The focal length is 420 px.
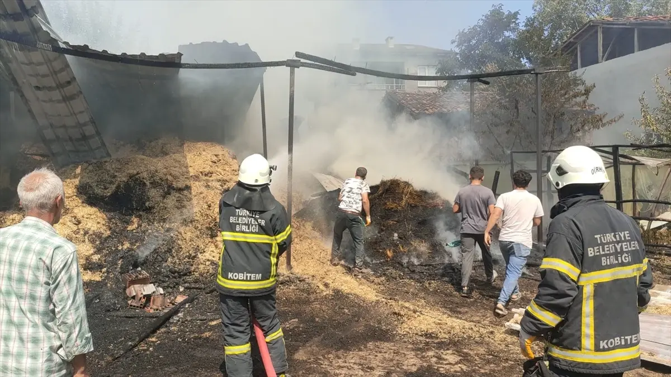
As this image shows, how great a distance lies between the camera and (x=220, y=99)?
32.4ft

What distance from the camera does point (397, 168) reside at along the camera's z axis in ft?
47.4

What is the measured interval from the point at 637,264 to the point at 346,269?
574 cm

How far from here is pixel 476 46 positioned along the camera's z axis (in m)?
21.1

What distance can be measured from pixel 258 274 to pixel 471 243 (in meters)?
3.95

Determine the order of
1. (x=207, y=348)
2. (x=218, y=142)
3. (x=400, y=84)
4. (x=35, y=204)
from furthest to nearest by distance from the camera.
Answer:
(x=400, y=84) → (x=218, y=142) → (x=207, y=348) → (x=35, y=204)

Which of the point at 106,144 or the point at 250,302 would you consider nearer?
the point at 250,302

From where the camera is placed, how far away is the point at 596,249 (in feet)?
7.36

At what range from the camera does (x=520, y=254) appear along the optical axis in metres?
5.63

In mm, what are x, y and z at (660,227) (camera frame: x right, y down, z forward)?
(8084, 973, 10547)

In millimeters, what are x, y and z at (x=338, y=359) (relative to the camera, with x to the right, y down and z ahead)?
(25, 1721, 4254)

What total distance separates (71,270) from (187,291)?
432 cm

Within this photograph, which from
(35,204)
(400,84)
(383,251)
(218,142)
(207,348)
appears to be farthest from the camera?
(400,84)

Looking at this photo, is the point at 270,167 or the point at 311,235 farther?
the point at 311,235

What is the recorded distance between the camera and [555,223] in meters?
2.33

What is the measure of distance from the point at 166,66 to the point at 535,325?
653cm

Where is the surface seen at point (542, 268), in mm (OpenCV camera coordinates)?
(1126, 437, 2305)

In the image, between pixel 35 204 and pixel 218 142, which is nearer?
pixel 35 204

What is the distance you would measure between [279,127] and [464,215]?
7900mm

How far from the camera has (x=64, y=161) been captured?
7.75 meters

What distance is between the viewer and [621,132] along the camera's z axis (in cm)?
1777

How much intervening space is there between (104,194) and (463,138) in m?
13.2

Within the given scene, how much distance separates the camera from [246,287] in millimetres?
3471
